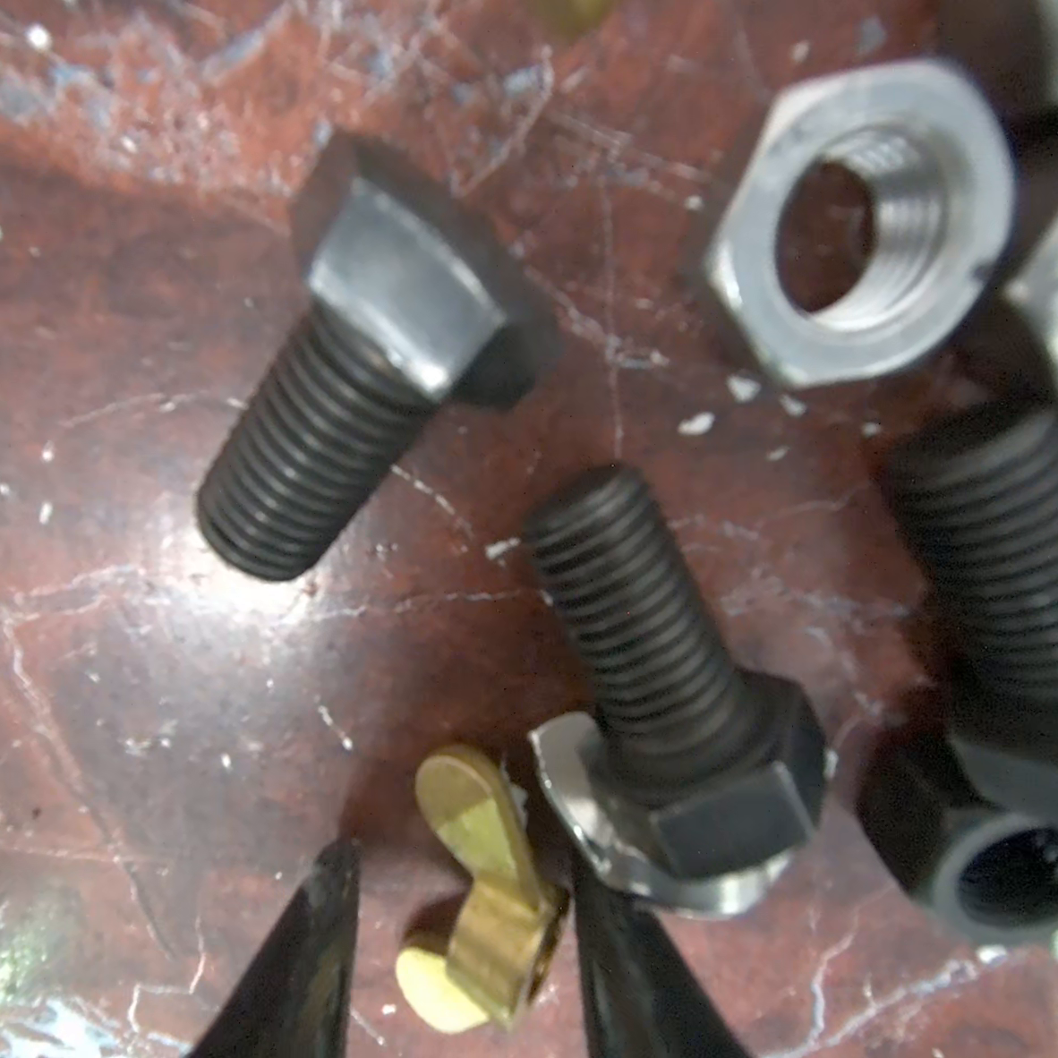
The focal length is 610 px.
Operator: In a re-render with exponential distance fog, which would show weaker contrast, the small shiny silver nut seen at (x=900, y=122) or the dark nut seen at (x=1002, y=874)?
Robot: The dark nut.
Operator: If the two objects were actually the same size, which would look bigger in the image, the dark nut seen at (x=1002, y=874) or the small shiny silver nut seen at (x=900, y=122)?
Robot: The small shiny silver nut.
